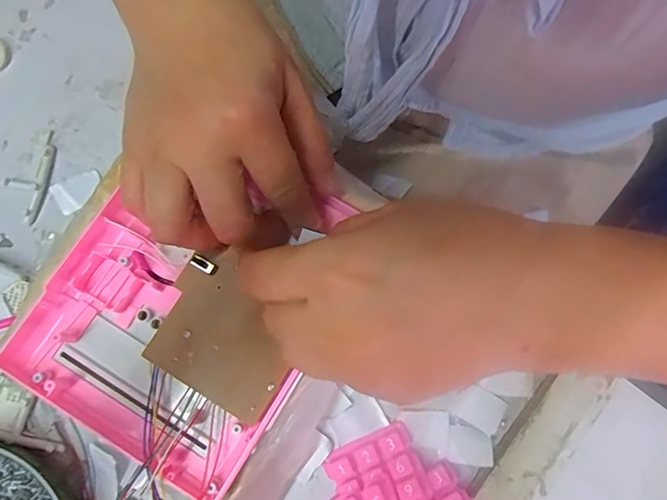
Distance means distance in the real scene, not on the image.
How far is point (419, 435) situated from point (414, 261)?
14.6 centimetres

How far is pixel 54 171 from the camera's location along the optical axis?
309 mm

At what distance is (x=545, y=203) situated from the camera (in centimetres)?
35.9

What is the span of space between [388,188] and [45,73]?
24.3 cm

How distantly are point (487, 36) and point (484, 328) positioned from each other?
0.415 feet

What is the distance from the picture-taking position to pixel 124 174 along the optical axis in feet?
0.773

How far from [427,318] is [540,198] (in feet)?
0.736

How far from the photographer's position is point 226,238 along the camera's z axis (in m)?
0.226

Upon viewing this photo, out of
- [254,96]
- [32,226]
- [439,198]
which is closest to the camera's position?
[254,96]

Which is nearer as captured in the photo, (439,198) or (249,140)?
(249,140)

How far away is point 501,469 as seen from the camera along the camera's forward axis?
26.8 cm

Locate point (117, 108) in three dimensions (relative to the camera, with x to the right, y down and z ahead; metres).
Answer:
(-0.140, -0.092, 0.321)

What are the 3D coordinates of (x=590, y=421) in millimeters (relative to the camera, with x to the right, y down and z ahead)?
(141, 94, 271)

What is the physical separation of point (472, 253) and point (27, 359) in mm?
225

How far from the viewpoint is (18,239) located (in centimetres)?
30.2

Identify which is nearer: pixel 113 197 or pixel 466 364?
pixel 466 364

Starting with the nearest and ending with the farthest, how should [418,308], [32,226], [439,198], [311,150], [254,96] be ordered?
[418,308] → [254,96] → [311,150] → [32,226] → [439,198]

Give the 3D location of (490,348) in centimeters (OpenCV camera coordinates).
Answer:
(5.8, 3.6, 18.2)

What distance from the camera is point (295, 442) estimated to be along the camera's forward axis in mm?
257

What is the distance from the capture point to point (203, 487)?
9.25 inches

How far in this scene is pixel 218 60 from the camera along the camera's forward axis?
0.210 meters

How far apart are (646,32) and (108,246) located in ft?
0.857

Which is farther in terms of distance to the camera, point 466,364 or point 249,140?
point 249,140
